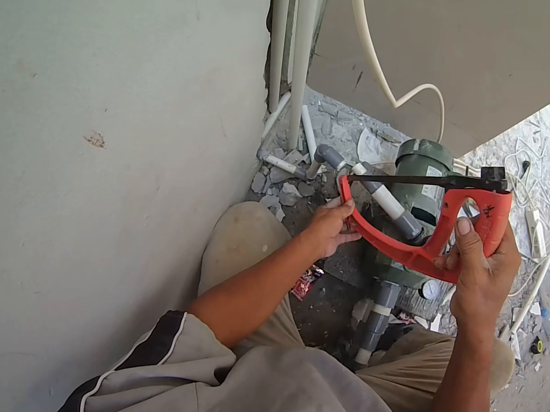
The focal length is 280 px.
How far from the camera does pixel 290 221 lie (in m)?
0.823

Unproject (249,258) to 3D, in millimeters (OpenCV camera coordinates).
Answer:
(-55, 109, 565)

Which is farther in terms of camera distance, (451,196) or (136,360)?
(451,196)

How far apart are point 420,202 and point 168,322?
54.9cm

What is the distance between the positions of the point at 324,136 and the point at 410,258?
57.2 centimetres

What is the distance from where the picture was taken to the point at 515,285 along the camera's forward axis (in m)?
0.743

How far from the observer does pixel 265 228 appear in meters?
0.608

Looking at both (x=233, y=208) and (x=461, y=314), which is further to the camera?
(x=233, y=208)

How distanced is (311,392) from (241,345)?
233 millimetres

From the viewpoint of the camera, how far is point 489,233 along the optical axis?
0.214m

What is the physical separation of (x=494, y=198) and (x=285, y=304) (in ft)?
1.466

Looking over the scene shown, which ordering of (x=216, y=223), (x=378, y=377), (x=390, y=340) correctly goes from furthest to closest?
(x=390, y=340) → (x=216, y=223) → (x=378, y=377)

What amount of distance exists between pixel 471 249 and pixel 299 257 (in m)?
0.277

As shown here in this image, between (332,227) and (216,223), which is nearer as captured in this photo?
(332,227)

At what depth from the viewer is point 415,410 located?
1.052 ft

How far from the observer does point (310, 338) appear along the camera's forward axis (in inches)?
30.22

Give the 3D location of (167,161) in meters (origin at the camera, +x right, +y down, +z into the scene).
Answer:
(-0.122, -0.049, 0.292)

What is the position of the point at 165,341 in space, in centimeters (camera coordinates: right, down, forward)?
(-12.8, 15.0, 26.6)

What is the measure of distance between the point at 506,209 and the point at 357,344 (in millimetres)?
508

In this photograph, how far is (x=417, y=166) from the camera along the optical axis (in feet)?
1.939

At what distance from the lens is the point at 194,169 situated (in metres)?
0.379

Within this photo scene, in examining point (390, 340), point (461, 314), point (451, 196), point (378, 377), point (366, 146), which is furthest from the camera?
point (366, 146)

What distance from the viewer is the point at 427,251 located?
32.7cm
